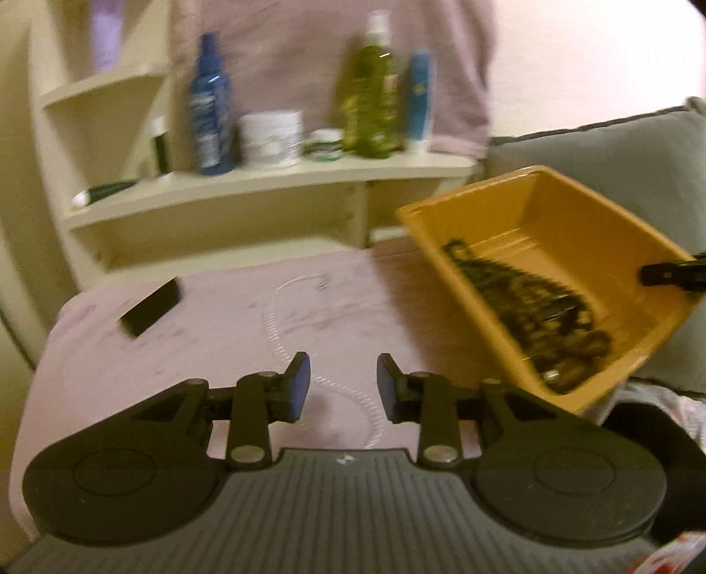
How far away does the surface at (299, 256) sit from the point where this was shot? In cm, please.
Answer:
37.0
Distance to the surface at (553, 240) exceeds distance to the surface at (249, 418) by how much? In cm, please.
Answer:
26.2
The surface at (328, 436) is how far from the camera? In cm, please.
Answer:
18.6
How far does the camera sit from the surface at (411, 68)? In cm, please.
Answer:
34.2
